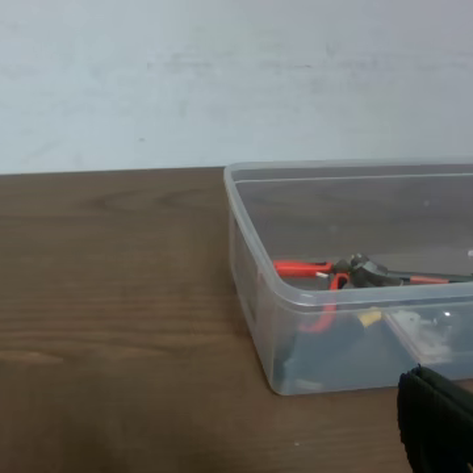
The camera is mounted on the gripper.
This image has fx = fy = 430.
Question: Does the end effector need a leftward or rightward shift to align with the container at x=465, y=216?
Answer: right

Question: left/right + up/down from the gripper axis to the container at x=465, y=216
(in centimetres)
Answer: right: 28.1, down: 10.0

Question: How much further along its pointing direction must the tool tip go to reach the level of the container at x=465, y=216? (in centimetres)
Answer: 33.1

